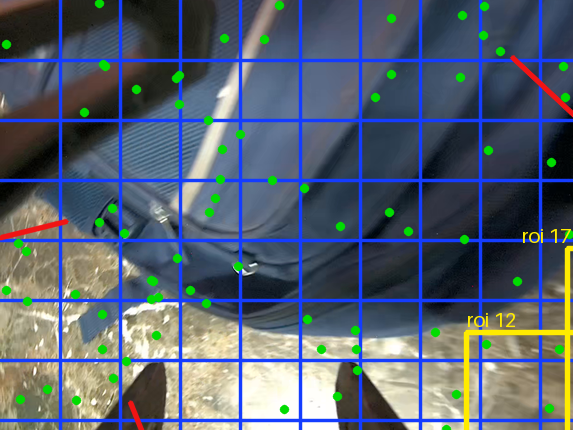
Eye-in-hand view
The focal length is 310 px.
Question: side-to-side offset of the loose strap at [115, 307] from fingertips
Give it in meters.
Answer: Relative to the jaws, the side-to-side position of the loose strap at [115, 307] is 0.116 metres left.

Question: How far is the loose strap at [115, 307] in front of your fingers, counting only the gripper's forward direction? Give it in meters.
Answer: Along the tool axis, the loose strap at [115, 307] sits beyond the tool tip by 0.149 metres.

